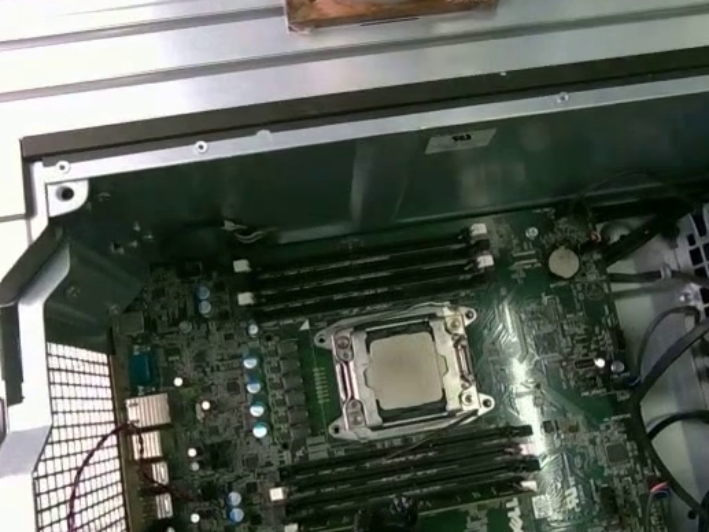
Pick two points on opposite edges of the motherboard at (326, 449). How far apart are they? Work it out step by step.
Actual span ≈ 29.3 cm
Endpoints: (148, 468), (628, 417)
Span in pixels = sqrt((628 - 148)^2 + (468 - 417)^2) = 483 px
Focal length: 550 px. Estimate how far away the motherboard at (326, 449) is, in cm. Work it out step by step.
Depth = focal length * actual span / span in pixels = 550 * 29.3 / 483 = 33.4 cm
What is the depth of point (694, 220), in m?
0.35
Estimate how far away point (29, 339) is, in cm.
19.8
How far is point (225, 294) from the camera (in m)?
0.34
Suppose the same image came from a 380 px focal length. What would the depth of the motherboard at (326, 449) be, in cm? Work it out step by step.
Depth = focal length * actual span / span in pixels = 380 * 29.3 / 483 = 23.1 cm
